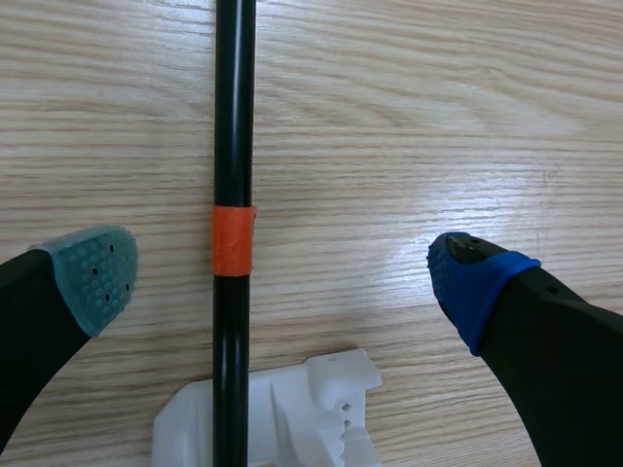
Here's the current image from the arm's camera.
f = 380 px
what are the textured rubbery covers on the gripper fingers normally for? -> they help the fingers grip things without slipping.
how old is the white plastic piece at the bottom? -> i can't tell its age from a photo.
Tell me the distance from the viewpoint to the white holder at pixel (293, 413). Measure in inches. Return JSON. -> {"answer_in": 5.7}
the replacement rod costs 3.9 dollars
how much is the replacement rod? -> it costs 3.9 dollars.
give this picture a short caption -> black rod between two gripper fingers
